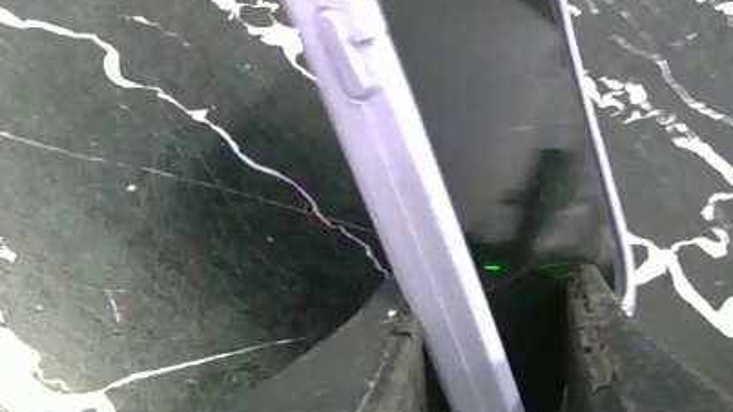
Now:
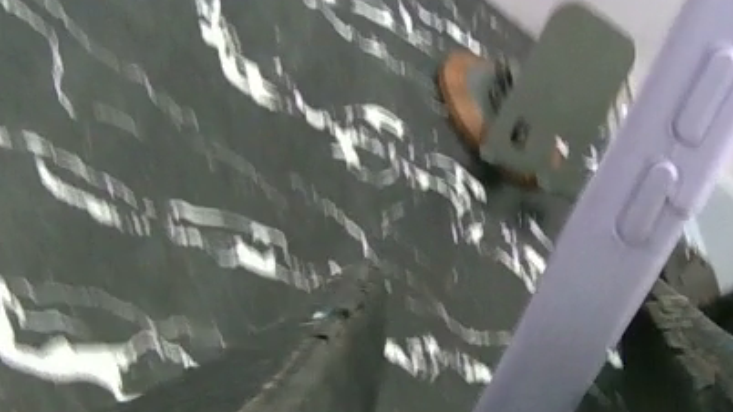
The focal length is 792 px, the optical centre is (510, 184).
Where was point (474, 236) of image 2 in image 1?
[727, 8]
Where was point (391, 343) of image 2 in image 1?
[580, 70]
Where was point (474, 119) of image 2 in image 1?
out of view
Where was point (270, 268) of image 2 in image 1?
out of view
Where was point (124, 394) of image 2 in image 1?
out of view
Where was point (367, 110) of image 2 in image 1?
out of view
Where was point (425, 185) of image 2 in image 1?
out of view
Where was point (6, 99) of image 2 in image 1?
out of view
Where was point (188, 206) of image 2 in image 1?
out of view
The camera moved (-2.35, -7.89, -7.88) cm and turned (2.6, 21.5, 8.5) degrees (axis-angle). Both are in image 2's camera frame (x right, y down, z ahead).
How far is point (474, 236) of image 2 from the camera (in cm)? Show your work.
Same point in image 1: (727, 8)
Lens distortion: small
Without the rotation = (727, 8) rotated by (-2.6, -21.5, -8.5) degrees = (400, 42)
Disparity in y = 42 − 236 = -194 px
Pixels from centre = 42 − 184 = -142 px
Depth = (focal length × move down − pixels from centre × move ahead) / disparity = (792 × (-7.89) − (-142) × (-7.88)) / (-194) = (-6248.88 − 1118.96) / (-194) = -7367.84 / (-194) = 38.0 cm
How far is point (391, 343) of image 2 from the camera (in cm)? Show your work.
Same point in image 1: (580, 70)
Lens distortion: small
Without the rotation = (580, 70) rotated by (-2.6, -21.5, -8.5) degrees = (262, 116)
Disparity in y = 116 − 343 = -227 px
Pixels from centre = 116 − 184 = -68 px
Depth = (focal length × move down − pixels from centre × move ahead) / disparity = (792 × (-7.89) − (-68) × (-7.88)) / (-227) = (-6248.88 − 535.84) / (-227) = -6784.72 / (-227) = 29.9 cm
